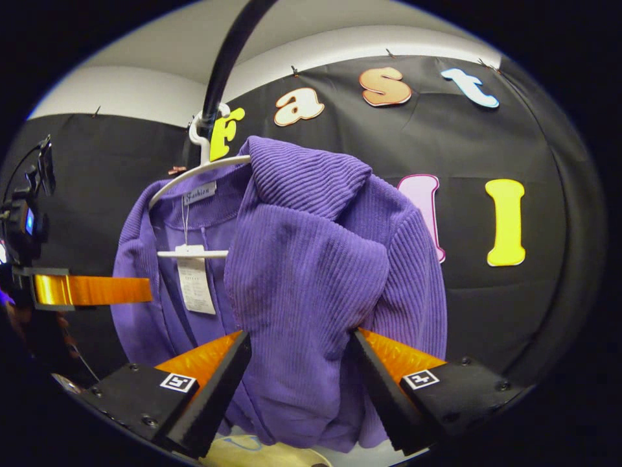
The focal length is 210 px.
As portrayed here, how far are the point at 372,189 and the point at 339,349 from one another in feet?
0.41

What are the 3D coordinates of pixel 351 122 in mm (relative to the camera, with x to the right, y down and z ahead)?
(144, -429, 602)

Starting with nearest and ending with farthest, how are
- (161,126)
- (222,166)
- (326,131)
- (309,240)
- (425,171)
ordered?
(309,240) → (222,166) → (425,171) → (326,131) → (161,126)

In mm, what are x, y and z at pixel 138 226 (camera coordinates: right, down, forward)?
(-209, -12, 187)

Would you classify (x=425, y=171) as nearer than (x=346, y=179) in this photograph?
No

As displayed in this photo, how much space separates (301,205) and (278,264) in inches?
1.84

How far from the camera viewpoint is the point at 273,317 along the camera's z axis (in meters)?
0.13

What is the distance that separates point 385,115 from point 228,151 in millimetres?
690

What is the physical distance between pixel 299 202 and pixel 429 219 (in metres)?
0.48

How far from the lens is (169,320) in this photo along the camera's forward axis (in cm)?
19.6

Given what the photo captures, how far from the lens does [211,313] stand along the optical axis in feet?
0.63

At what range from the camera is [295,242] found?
13.1 centimetres

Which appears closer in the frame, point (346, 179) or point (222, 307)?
point (346, 179)

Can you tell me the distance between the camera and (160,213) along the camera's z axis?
0.21 m

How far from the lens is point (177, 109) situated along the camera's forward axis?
1127 mm

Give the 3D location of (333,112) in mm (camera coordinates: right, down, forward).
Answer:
(89, -497, 629)

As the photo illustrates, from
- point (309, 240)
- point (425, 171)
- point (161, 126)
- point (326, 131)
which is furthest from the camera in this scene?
point (161, 126)

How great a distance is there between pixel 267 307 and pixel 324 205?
8.8 cm

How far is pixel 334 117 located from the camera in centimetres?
62.7

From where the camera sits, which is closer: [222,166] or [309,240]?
[309,240]

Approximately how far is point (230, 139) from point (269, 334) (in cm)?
98.3

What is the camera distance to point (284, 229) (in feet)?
0.43

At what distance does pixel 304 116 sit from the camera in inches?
26.74
